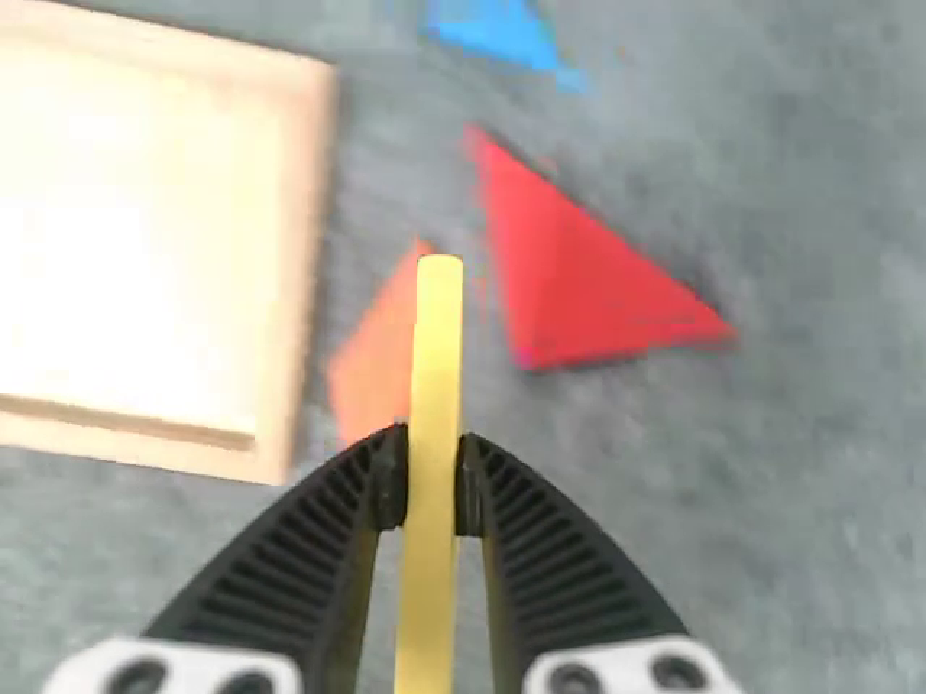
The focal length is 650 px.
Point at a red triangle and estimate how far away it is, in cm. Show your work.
Position in the image: (586, 282)
Endpoints: (511, 349), (606, 225)
Size in pixels = sqrt((606 - 511)**2 + (349 - 225)**2) = 156 px
True size ~ 4.8 cm
Depth = focal length * true size / size in pixels = 650 * 4.8 / 156 = 20.0 cm
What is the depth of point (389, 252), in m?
0.202
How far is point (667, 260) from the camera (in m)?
0.207
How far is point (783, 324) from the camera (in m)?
0.212
